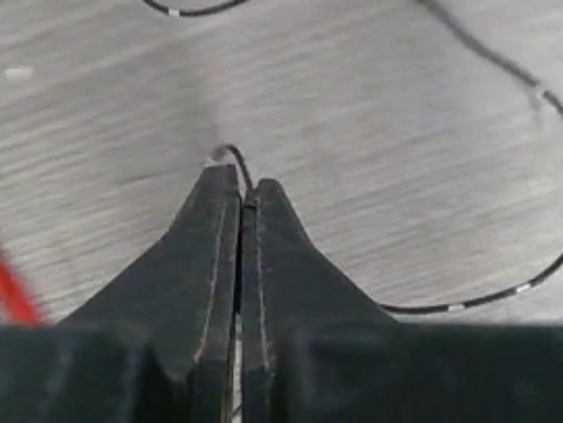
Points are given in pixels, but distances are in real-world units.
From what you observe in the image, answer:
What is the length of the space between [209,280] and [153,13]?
12.7cm

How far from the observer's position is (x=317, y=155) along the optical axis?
0.21 metres

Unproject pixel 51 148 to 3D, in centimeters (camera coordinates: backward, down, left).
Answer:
(-21.2, -1.7, 6.1)

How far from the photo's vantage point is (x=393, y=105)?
0.21 m

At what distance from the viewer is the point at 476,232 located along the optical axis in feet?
0.70

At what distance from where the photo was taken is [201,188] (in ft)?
0.45

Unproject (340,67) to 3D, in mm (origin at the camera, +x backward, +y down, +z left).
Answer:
(-207, -37, -15)

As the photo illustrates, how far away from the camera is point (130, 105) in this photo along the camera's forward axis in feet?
0.69

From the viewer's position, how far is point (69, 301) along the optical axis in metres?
0.22

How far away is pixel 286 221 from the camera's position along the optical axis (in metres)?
0.12

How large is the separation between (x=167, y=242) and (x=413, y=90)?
0.12 meters

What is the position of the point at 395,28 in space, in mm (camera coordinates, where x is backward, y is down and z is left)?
(-204, -47, -29)

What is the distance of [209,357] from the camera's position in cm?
7.2

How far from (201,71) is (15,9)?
0.05m

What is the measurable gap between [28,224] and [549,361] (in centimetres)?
19.7

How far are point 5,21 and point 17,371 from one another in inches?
7.53

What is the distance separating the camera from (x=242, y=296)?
0.307 ft

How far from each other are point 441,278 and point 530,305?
24mm
